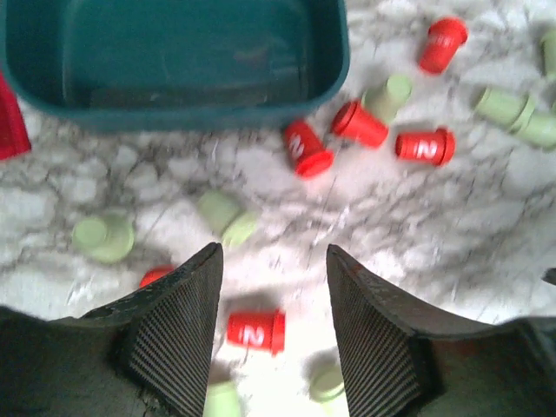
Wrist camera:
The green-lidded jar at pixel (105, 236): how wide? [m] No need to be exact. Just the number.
0.05
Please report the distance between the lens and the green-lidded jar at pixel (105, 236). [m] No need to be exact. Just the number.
0.24
